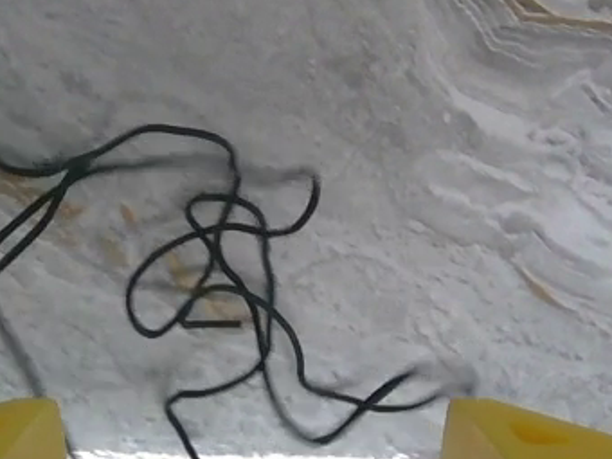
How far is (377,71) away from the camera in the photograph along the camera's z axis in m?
0.183

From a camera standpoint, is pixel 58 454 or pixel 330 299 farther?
pixel 330 299

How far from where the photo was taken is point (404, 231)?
192 millimetres

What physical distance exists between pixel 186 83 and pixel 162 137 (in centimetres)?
1.4

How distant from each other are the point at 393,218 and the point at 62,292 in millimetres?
87

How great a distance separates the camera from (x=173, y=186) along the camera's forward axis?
0.553 ft

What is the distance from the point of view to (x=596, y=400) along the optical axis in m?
0.222

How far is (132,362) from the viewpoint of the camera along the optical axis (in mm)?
171

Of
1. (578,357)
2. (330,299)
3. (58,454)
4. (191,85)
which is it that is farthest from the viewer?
(578,357)

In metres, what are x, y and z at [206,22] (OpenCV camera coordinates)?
(-0.024, -0.050, 0.166)

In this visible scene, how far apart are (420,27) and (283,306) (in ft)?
0.266

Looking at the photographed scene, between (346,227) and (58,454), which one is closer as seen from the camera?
(58,454)

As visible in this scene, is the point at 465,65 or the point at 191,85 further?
the point at 465,65

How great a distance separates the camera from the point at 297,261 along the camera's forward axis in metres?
0.183

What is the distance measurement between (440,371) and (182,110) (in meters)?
0.101

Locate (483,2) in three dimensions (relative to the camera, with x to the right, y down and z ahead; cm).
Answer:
(4.8, -6.1, 19.1)

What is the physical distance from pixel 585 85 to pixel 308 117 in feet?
0.279

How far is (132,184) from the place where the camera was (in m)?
0.165

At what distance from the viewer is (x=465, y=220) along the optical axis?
19.8 cm

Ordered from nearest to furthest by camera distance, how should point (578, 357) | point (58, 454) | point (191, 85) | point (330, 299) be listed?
1. point (58, 454)
2. point (191, 85)
3. point (330, 299)
4. point (578, 357)

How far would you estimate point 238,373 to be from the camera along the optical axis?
0.181m

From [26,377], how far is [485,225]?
12.6cm

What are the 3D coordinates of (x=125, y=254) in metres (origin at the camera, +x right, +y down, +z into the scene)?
(-0.043, 0.006, 0.167)
